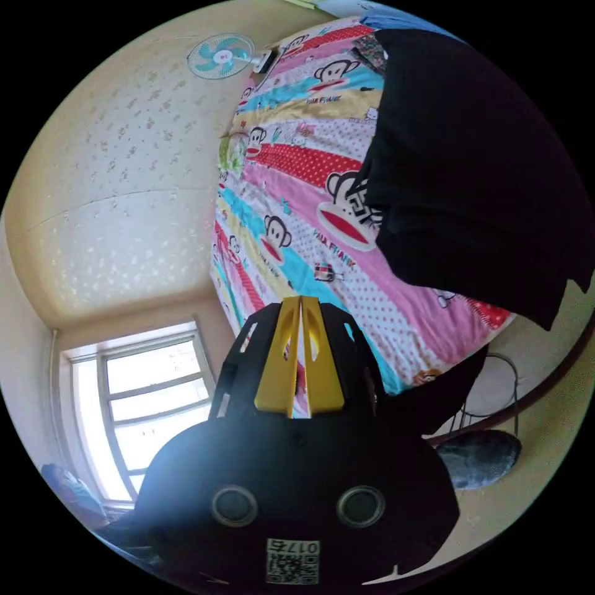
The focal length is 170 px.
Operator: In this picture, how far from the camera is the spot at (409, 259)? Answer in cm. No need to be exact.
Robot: approx. 19 centimeters
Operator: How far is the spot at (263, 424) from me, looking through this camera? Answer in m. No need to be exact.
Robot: approx. 0.05 meters
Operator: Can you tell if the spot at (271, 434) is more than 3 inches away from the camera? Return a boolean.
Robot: false
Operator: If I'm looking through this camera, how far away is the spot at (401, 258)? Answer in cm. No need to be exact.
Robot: approx. 20 centimeters
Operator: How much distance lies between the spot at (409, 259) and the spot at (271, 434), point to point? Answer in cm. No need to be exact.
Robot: approx. 23 centimeters
